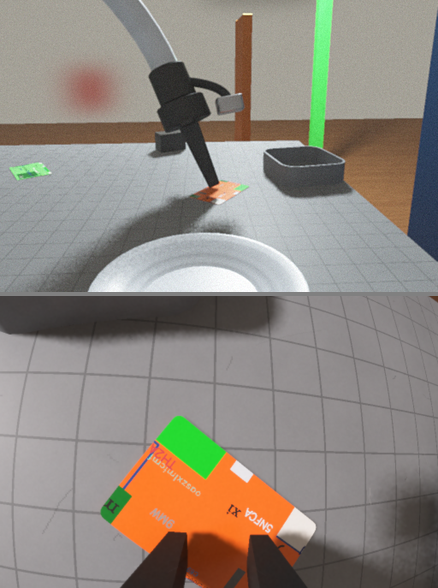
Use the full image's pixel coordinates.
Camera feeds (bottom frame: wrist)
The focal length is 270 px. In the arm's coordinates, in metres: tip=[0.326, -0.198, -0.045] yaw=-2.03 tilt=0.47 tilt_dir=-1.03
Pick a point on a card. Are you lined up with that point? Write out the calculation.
Card: pixel (203, 507)
Going straight down, the gripper lands at: (212, 544)
Gap right in the picture ≈ -0.005 m
Gap up in the picture ≈ 0.017 m
Picture right, in the arm's axes = (cos(yaw), sin(yaw)) = (cos(-2.03), sin(-2.03)) = (-0.443, -0.896)
Picture up, in the arm's axes = (-sin(yaw), cos(yaw)) = (0.896, -0.443)
Move = gap right * picture right + gap up * picture up = -0.005 * (-0.443, -0.896) + 0.017 * (0.896, -0.443) = (0.017, -0.003) m
Target = tip + move = (0.326, -0.198) + (0.017, -0.003) = (0.343, -0.201) m
Distance to move = sqrt(0.017^2 + (-0.003)^2) = 0.017 m
Lined up (within 0.02 m)? 0.017 < 0.02, so yes
